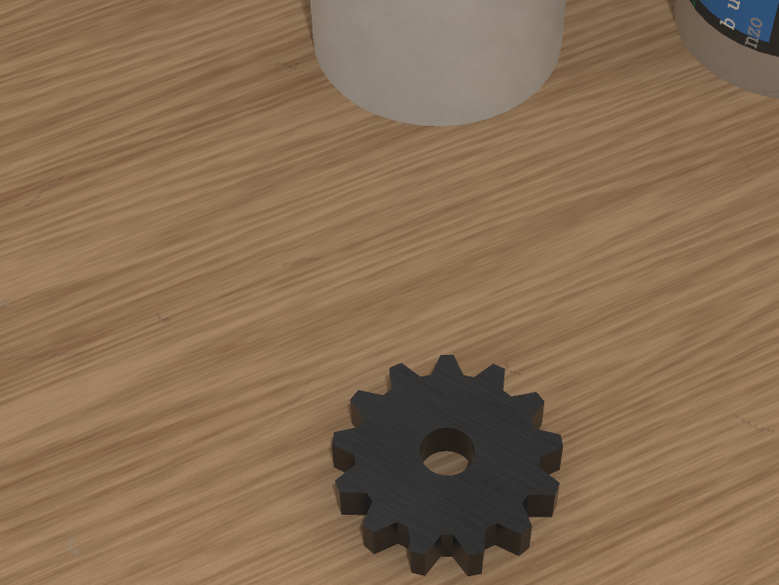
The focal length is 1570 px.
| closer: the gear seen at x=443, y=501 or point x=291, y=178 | The gear seen at x=443, y=501 |
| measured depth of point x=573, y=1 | 440 mm |
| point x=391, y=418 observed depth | 348 mm |
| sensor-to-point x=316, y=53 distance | 426 mm |
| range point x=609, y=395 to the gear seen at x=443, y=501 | 52 mm |
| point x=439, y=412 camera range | 349 mm |
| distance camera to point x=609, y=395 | 363 mm |
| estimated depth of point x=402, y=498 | 336 mm |
